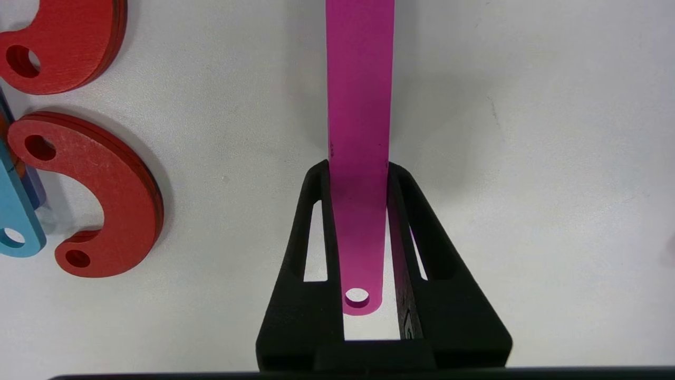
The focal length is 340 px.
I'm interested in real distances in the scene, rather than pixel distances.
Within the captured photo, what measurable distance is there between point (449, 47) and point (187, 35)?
0.282ft

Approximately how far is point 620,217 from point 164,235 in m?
0.198

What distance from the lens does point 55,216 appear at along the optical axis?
0.141 meters

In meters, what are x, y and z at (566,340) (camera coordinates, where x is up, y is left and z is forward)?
(-0.084, -0.127, 0.184)

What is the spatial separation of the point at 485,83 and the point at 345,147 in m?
0.056

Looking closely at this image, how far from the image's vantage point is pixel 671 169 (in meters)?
0.136

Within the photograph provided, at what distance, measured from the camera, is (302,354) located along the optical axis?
6.4 centimetres

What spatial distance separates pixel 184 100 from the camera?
0.392ft

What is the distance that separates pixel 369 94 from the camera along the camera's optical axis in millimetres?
100

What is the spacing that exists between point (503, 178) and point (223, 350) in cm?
16.3

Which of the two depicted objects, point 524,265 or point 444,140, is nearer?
point 444,140

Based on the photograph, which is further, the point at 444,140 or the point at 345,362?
the point at 444,140

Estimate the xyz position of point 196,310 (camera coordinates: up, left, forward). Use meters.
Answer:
(-0.061, 0.068, 0.168)

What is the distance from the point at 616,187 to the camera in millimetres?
140

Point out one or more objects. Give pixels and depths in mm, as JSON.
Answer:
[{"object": "blue strip", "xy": [16, 221], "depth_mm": 129}, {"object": "pink strip", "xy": [360, 106], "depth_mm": 101}]

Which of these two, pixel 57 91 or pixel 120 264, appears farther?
pixel 120 264

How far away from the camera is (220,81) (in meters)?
0.117

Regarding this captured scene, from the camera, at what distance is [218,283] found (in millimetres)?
160
